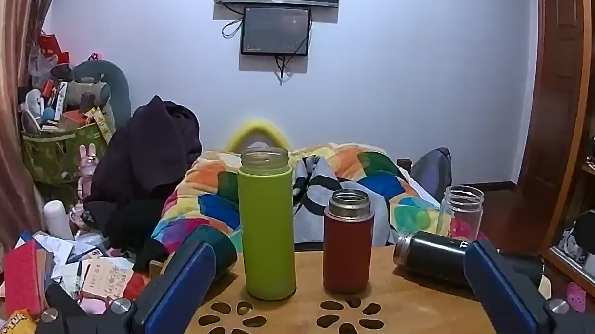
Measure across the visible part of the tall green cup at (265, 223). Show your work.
Real span: about 5.8 cm
Opposite edges: (241, 224), (293, 222)
Apparent span = sqrt((293 - 241)^2 + (224 - 222)^2) = 52 px
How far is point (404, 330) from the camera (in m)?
0.289
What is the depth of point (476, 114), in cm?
217.3
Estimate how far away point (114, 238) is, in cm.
63.6
